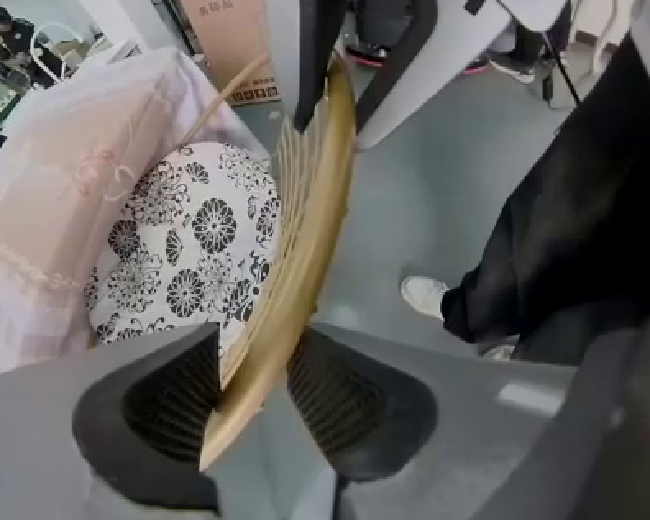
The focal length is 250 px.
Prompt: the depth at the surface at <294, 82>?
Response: 0.10 m.

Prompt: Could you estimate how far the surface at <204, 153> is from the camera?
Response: 0.37 m.

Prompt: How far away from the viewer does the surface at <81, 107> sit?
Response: 0.26 m.

